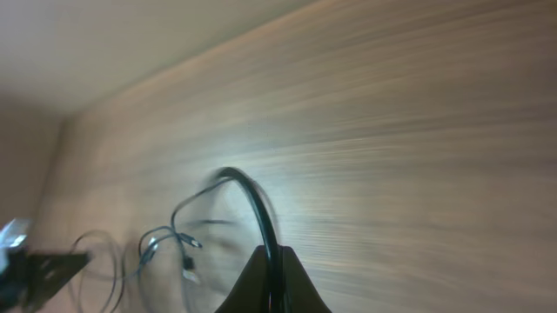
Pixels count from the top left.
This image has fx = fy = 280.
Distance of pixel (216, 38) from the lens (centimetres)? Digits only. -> 53.9
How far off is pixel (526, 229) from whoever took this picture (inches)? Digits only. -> 9.0
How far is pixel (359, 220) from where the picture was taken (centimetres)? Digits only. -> 30.4
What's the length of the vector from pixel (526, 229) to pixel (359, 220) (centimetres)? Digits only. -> 13.8
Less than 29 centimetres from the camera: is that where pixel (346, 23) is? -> no
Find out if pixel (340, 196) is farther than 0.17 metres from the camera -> yes
